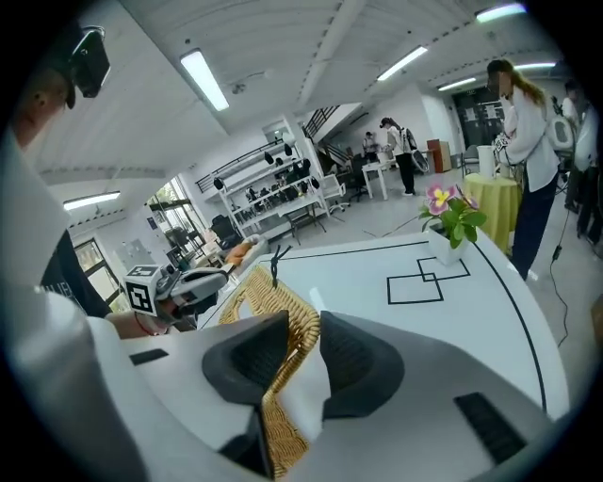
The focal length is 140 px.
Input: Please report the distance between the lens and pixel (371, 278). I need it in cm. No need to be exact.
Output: 29 centimeters.
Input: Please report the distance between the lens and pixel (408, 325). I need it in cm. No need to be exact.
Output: 17 centimeters.
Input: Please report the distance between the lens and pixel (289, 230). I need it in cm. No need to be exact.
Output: 357 centimeters.
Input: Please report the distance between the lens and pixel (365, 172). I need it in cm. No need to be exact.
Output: 302 centimeters.
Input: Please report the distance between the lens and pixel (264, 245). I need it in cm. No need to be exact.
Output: 271 centimeters.
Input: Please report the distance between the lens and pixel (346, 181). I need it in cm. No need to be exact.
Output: 363 centimeters.
